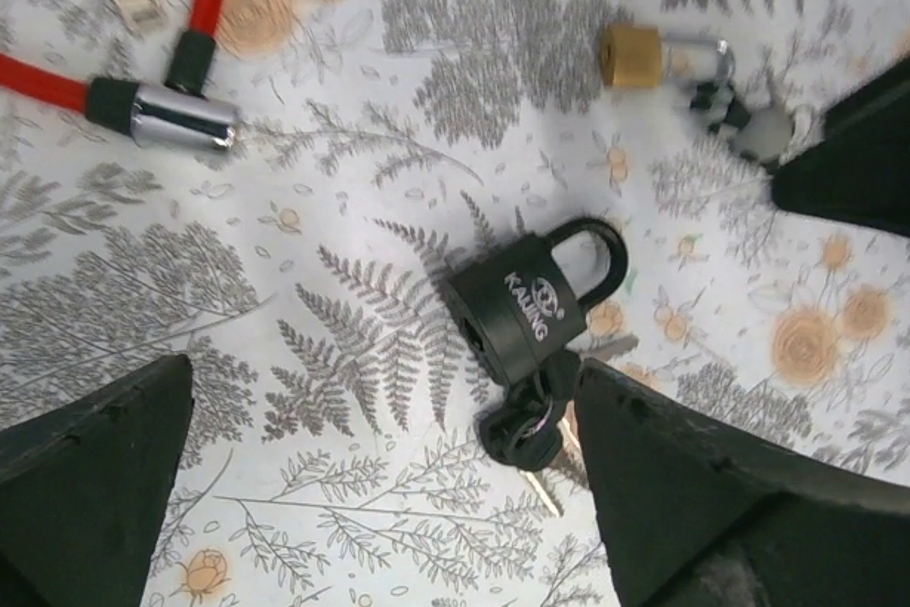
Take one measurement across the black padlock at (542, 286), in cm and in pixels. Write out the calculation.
True size ~ 5.1 cm
Endpoints: (517, 241), (572, 340)
Apparent size = sqrt((572 - 517)**2 + (340 - 241)**2) = 113 px
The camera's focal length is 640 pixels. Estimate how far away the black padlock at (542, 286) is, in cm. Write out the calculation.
Depth = focal length * true size / apparent size = 640 * 5.1 / 113 = 28.9 cm
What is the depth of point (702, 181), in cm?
32.4
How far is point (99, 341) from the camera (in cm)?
27.2
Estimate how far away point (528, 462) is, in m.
0.292
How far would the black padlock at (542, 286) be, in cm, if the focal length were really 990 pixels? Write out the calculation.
Depth = focal length * true size / apparent size = 990 * 5.1 / 113 = 44.7 cm
